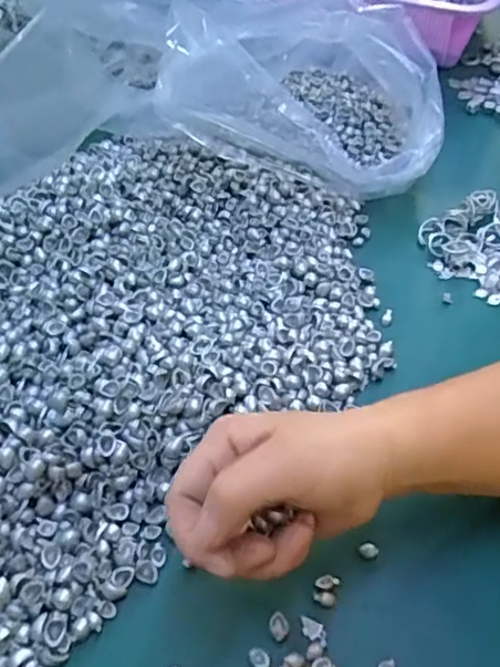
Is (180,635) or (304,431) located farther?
(180,635)

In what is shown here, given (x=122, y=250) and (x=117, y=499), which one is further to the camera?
(x=122, y=250)

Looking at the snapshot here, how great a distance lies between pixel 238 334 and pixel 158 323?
0.175 feet

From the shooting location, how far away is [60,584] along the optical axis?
13.25 inches

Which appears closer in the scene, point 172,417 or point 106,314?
point 172,417

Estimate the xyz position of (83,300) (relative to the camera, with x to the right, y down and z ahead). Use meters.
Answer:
(-0.113, -0.023, 0.437)

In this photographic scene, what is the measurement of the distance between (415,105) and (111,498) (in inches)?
15.77

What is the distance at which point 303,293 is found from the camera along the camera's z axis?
17.80 inches

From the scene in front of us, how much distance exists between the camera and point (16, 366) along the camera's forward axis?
0.40 m

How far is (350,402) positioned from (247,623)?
142 millimetres

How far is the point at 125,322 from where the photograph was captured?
0.42 meters

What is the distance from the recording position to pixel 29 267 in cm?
45.6

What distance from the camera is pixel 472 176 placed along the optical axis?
0.53 m

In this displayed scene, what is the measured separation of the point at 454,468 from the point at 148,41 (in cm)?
50.3

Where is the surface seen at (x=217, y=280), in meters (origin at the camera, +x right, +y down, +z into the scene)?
(-0.024, -0.040, 0.469)

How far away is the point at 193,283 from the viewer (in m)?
0.46

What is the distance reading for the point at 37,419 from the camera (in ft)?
1.25

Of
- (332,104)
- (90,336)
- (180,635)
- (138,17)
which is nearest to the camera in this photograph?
(180,635)

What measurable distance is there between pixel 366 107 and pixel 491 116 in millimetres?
134

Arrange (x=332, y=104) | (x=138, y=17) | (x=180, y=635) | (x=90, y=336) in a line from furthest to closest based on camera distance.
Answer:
(x=138, y=17) → (x=332, y=104) → (x=90, y=336) → (x=180, y=635)

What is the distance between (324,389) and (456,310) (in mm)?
124

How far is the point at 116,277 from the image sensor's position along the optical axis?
17.41 inches

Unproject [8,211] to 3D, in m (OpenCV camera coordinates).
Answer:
(-0.176, -0.089, 0.465)
